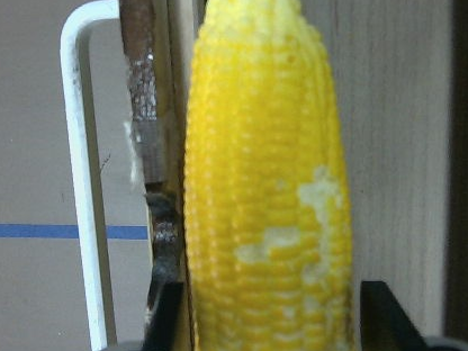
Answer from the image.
The horizontal offset in the image from the tool tip to the corn is 0.4 cm left.
In the tool frame, the corn's up/down displacement from the approach line is 4.5 cm up.
The depth of the corn is 12.6 cm.
